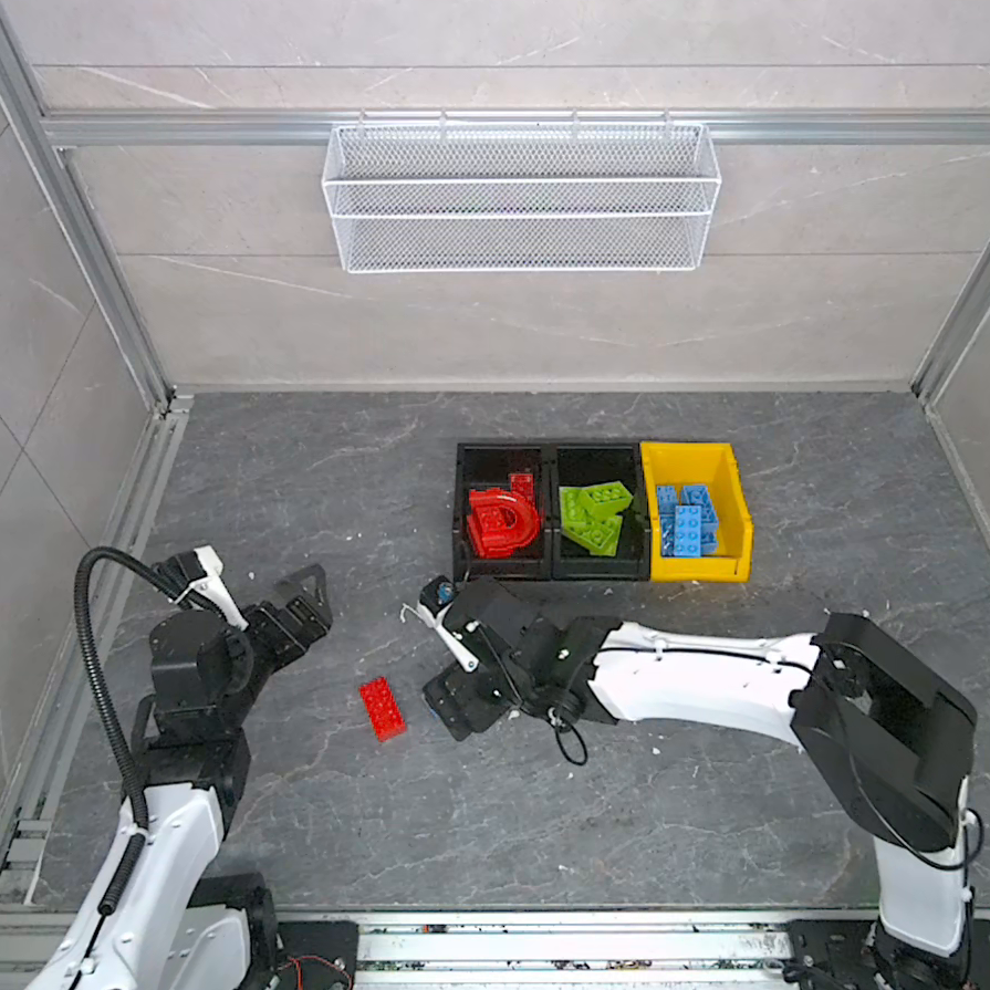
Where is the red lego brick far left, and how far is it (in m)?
(384, 711), 0.894 m
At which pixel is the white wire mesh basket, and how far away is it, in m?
(634, 202), 0.903 m
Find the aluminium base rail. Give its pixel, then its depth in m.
(465, 978), 0.748 m
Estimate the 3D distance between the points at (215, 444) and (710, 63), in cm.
81.8
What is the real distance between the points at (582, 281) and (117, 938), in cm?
90.2
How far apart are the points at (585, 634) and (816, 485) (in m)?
0.591
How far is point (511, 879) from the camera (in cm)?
80.4
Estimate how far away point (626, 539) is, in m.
1.053
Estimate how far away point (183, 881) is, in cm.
53.8
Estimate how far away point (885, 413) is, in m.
1.225
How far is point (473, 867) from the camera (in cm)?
80.7
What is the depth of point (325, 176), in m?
0.865
